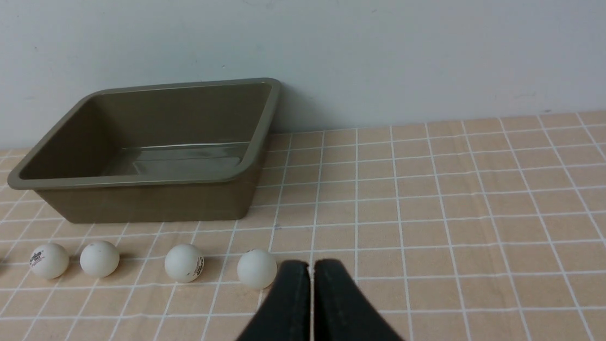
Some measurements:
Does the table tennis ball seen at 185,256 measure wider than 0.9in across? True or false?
true
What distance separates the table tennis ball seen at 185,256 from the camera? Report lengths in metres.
0.505m
